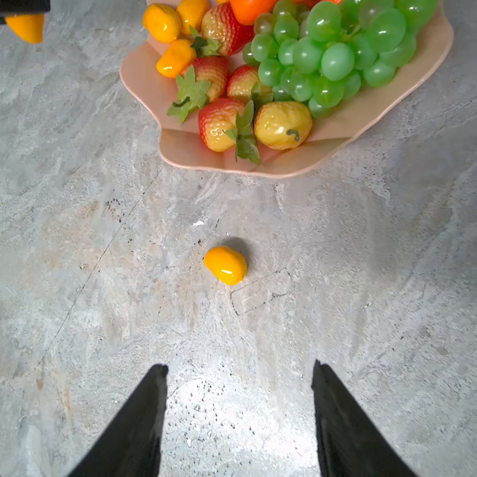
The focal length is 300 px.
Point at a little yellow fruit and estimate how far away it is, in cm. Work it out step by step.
Location: (224, 260)
Opposite edges: (208, 252), (244, 276)
Apparent size = √((244 − 208)² + (276 − 252)²) = 43 px
Physical size ≈ 3.4 cm
Distance = focal length × physical size ÷ apparent size = 300 × 3.4 ÷ 43 = 23.7 cm
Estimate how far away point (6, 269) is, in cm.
36.3
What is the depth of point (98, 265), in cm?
31.1
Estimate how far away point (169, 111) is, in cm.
25.1
